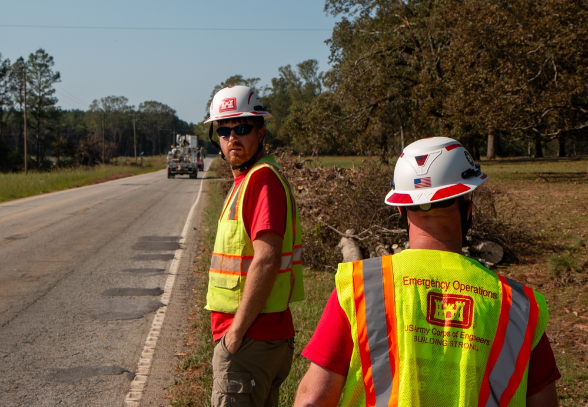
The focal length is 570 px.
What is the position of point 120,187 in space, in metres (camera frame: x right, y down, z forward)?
(-9.37, -0.86, 30.97)

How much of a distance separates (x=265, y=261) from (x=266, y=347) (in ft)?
1.41

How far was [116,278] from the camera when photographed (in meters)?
8.58

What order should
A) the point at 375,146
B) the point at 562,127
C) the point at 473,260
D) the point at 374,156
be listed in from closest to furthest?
the point at 473,260
the point at 374,156
the point at 375,146
the point at 562,127

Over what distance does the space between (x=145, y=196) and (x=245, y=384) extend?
22937 mm

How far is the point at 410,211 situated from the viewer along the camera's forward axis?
180 centimetres

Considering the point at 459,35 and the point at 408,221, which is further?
the point at 459,35

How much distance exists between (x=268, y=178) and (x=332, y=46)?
2915 centimetres

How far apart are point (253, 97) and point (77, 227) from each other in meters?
12.3

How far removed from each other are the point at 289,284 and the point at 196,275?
6361mm

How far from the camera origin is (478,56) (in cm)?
1933

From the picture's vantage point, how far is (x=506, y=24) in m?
17.5

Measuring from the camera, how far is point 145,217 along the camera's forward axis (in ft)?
55.3

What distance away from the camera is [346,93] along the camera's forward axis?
2694 cm

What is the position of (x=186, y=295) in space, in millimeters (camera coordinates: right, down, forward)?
(-1450, 1236, 7699)

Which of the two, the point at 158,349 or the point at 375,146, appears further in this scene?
the point at 375,146

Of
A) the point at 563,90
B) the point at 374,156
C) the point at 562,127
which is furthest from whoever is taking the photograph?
the point at 562,127

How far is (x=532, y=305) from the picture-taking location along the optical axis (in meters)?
1.63

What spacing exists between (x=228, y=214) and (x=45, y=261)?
315 inches

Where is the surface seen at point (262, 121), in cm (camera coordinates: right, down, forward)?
(-17, -43, 300)

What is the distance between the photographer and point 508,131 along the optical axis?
22.4m

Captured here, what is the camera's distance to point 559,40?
15438 mm
